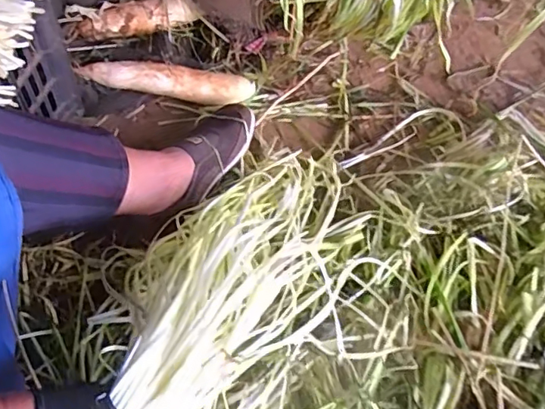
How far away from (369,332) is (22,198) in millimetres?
407

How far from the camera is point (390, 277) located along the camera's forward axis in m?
0.69

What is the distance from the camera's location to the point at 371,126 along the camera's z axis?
87.4 cm

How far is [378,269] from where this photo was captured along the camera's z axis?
27.15 inches

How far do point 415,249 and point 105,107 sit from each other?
0.49 metres

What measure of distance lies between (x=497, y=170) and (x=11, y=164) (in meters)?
0.65

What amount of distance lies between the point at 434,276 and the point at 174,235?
1.065ft

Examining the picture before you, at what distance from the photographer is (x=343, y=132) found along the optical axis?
856mm

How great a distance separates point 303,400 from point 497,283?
11.26 inches

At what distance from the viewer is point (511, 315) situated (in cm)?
68.5

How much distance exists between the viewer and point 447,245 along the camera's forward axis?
0.73 m

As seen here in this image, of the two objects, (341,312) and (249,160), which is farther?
(249,160)

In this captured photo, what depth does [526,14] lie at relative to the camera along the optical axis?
1082 mm

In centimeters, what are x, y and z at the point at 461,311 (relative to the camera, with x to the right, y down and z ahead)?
(21.3, 11.9, 68.9)

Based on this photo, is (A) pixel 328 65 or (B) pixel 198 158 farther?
(A) pixel 328 65

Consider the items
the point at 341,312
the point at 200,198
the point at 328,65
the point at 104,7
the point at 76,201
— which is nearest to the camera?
the point at 76,201

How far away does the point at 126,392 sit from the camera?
1.285 feet

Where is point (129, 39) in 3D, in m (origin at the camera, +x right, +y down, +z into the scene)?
(-0.243, -0.282, 0.843)

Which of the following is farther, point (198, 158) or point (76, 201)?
point (198, 158)

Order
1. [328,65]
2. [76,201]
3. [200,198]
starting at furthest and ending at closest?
[328,65]
[200,198]
[76,201]

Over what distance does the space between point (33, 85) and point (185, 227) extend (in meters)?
0.28

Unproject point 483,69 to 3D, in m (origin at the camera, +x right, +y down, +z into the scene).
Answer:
(0.361, -0.243, 0.977)

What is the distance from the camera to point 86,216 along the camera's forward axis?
21.33 inches
